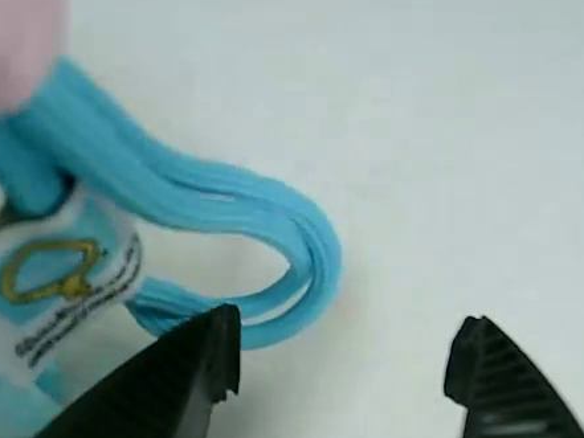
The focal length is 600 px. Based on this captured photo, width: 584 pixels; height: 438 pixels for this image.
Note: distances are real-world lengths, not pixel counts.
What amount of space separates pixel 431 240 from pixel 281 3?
4.39 inches

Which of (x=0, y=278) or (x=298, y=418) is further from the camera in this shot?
(x=298, y=418)

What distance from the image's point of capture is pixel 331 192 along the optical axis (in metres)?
0.199

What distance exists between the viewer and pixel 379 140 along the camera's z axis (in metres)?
0.210

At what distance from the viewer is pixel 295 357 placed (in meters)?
0.171

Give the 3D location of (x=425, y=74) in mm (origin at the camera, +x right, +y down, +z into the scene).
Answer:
(50, -54, 226)

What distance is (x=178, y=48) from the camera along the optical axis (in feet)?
0.726

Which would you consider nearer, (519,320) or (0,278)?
(0,278)

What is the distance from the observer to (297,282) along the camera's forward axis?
0.152m

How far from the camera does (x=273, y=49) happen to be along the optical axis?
0.739ft

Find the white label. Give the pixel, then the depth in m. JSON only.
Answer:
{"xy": [39, 298], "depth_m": 0.103}

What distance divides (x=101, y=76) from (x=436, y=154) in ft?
0.395

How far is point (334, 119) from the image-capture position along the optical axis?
8.38 inches

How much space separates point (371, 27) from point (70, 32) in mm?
112

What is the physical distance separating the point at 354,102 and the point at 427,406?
0.108 meters

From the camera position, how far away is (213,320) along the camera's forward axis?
0.425ft

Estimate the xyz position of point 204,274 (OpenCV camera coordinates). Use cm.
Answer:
(-2.7, 1.7, 18.1)
